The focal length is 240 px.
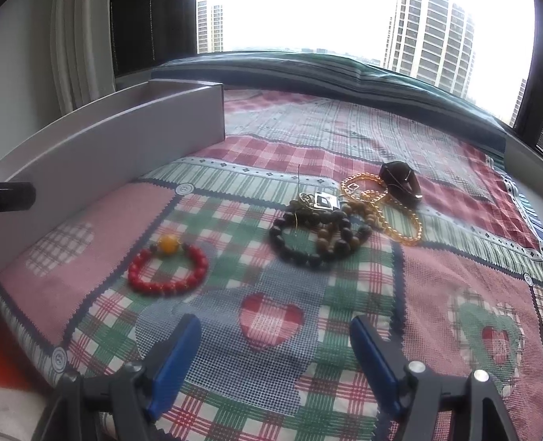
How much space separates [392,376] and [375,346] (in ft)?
0.060

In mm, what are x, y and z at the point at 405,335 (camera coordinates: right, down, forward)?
(104, 86, 151)

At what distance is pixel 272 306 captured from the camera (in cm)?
17.5

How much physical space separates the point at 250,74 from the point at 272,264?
2.131ft

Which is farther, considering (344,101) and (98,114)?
(344,101)

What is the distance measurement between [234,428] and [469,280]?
256 millimetres

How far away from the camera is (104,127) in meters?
0.235

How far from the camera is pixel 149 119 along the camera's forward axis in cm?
27.8

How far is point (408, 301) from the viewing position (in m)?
0.173

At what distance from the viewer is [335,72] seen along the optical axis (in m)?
0.571

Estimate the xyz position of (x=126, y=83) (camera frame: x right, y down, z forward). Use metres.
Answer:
(-0.584, -0.583, 0.752)

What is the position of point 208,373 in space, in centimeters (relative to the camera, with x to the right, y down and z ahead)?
(-4.1, 9.7, 13.0)

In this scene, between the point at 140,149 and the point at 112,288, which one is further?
the point at 140,149

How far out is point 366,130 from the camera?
1.522 feet

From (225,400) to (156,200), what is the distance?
0.230 m

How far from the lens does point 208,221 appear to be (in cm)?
24.3

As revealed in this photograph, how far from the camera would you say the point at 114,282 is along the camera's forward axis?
18.0 centimetres

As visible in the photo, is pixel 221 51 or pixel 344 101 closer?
pixel 344 101

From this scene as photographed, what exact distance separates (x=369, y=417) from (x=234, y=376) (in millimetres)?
94

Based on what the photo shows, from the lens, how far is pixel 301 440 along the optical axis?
0.099 m

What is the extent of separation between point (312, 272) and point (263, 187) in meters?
0.133

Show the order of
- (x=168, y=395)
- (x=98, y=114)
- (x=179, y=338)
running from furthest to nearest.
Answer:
(x=98, y=114), (x=179, y=338), (x=168, y=395)

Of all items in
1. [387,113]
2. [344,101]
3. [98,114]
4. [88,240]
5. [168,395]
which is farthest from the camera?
[344,101]
